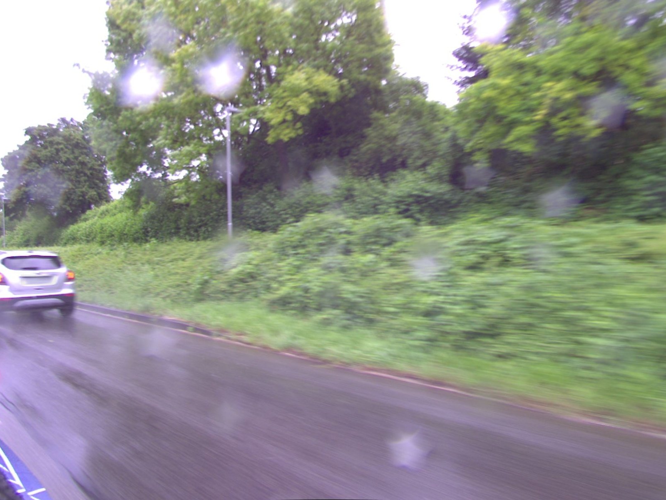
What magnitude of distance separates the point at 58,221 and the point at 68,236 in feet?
35.3

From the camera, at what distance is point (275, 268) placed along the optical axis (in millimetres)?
9617

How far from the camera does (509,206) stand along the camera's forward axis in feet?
44.6

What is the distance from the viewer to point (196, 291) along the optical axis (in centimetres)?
1048

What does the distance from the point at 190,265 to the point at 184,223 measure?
39.1 ft

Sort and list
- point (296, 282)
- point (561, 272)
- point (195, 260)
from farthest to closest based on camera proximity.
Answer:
point (195, 260), point (296, 282), point (561, 272)

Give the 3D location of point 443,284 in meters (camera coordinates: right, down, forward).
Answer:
(1.66, 0.50, 6.23)

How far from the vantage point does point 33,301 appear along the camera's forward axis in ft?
26.5

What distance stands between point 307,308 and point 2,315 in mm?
5946

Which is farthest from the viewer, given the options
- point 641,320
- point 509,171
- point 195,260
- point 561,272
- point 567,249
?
point 509,171

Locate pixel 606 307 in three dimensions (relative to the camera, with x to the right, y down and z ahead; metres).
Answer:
(3.21, 0.66, 4.89)

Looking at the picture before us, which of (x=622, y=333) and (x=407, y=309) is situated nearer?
(x=622, y=333)

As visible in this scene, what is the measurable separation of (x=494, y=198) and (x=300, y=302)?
9.35m

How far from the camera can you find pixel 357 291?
273 inches

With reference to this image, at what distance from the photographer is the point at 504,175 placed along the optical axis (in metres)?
15.1

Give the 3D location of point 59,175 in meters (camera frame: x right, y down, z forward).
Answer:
(-26.04, -6.92, 39.43)

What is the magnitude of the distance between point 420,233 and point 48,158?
41446 millimetres

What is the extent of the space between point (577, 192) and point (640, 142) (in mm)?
1965

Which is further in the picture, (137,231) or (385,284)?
(137,231)

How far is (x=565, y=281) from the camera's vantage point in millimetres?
5407

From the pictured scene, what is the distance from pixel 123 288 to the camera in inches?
491

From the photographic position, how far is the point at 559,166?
526 inches

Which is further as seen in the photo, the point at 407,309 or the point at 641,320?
the point at 407,309
